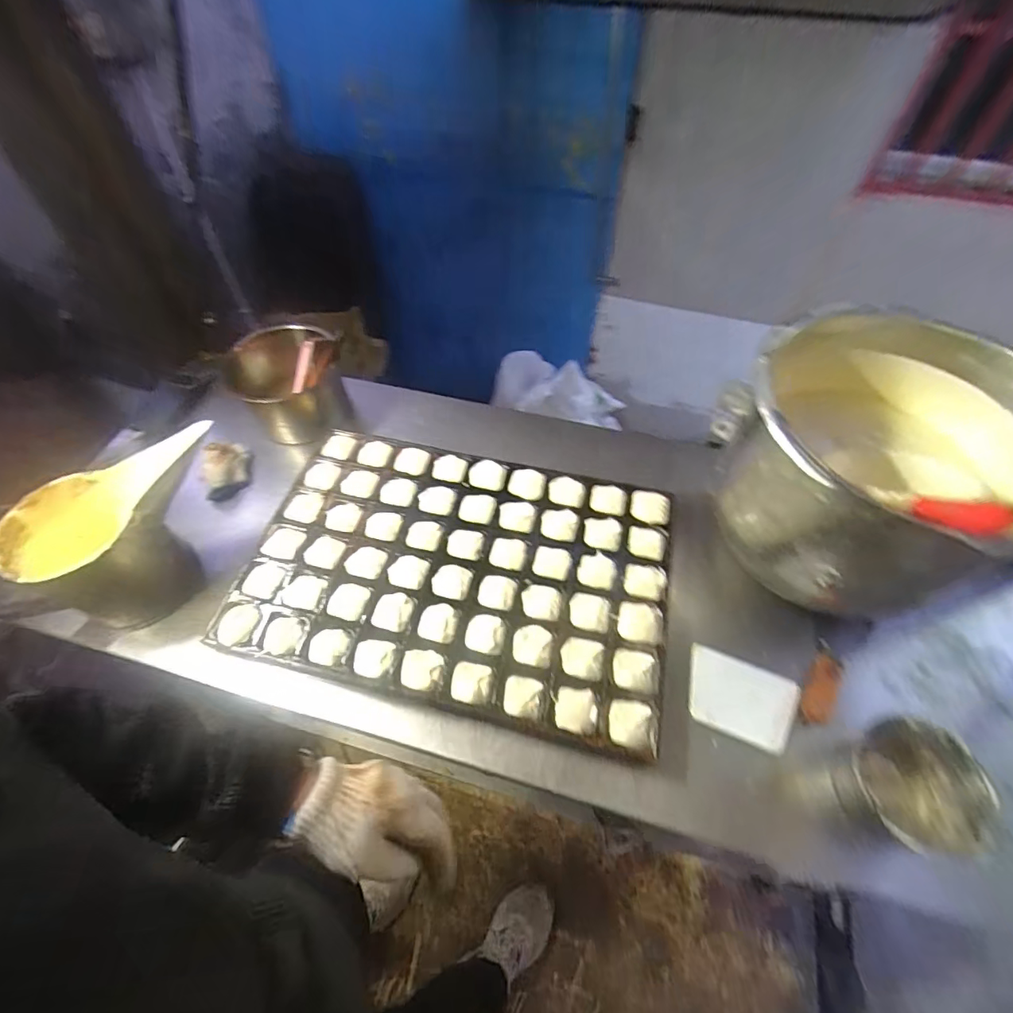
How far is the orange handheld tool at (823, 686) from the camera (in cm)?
65.5
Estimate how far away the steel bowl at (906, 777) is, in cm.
55.6
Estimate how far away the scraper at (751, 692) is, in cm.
63.9
